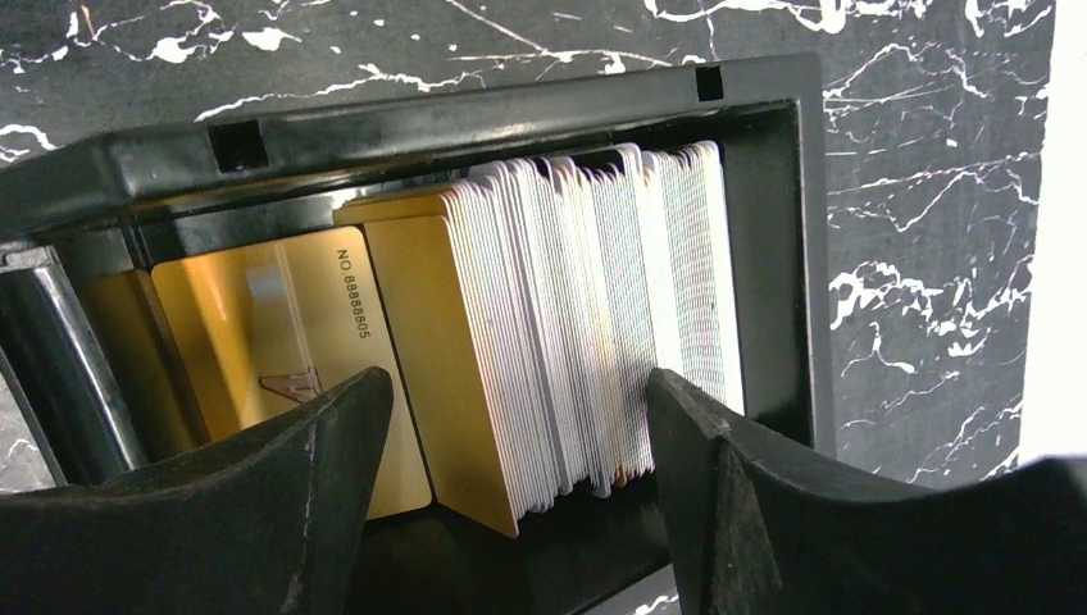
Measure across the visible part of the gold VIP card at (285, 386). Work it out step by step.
Real size ≈ 4.9 cm
Endpoints: (200, 409), (395, 358)
Apparent size = √((395 − 200)² + (409 − 358)²) = 202 px
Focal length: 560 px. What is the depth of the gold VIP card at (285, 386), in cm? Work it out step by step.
Distance from the camera = focal length × real size ÷ apparent size = 560 × 4.9 ÷ 202 = 13.6 cm
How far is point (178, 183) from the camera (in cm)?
8.2
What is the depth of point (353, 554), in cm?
11.7
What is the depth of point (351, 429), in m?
0.12
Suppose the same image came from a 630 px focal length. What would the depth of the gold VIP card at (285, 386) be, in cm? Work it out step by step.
Distance from the camera = focal length × real size ÷ apparent size = 630 × 4.9 ÷ 202 = 15.3 cm
